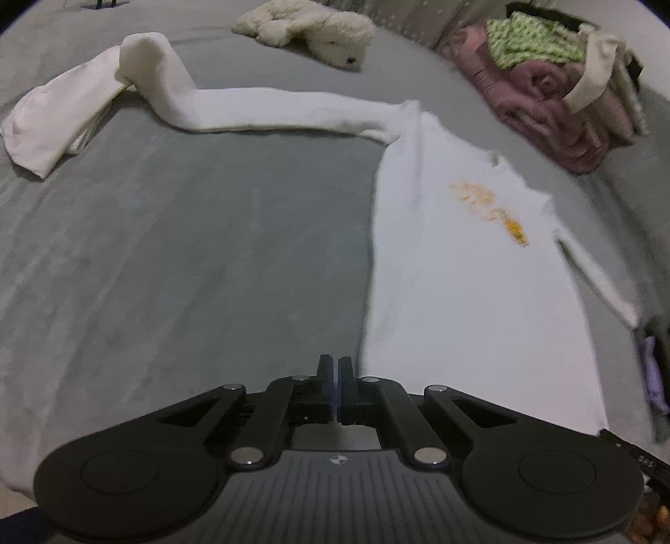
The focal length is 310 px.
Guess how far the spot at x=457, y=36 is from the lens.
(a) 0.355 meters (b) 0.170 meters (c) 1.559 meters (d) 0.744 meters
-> (c)
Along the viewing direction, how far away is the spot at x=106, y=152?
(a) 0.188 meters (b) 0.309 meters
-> (a)
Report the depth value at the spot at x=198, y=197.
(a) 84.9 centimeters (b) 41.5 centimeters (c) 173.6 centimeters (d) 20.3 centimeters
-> (d)
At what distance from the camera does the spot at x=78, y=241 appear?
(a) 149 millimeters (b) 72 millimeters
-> (a)
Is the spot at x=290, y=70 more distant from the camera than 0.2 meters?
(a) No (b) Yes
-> (b)
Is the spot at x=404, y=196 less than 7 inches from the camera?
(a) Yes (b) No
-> (b)
